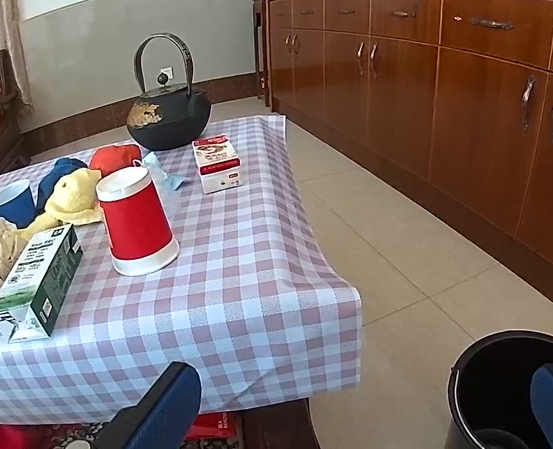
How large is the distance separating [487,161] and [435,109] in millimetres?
246

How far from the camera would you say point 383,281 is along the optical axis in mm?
977

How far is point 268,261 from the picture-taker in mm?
334

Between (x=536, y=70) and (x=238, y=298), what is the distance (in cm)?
82.0

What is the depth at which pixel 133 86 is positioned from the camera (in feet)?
8.54

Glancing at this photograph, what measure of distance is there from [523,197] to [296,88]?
1.48 m

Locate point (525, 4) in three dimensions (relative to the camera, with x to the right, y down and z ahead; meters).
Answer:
(0.524, -0.521, 0.661)

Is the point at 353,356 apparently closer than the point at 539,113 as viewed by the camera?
Yes

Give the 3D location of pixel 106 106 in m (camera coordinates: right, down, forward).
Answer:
(-1.265, -0.850, 2.595)

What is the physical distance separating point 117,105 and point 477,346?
279.4 centimetres

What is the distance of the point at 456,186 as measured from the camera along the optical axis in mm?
1071

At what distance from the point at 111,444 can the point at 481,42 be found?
1.06 meters

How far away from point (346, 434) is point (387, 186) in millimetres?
1001

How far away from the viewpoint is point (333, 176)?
5.066 ft

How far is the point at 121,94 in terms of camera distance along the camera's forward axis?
8.524 feet

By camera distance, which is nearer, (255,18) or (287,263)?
(287,263)

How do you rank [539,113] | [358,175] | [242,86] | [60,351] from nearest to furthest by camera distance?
[60,351] < [539,113] < [358,175] < [242,86]

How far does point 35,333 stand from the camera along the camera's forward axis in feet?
0.92

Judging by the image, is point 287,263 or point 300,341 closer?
point 300,341

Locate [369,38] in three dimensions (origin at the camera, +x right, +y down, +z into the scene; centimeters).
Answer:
(30.6, -68.1, 128.9)

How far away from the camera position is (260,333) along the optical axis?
0.30m

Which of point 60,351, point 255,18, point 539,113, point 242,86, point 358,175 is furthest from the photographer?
point 242,86

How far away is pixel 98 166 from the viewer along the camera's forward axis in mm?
493
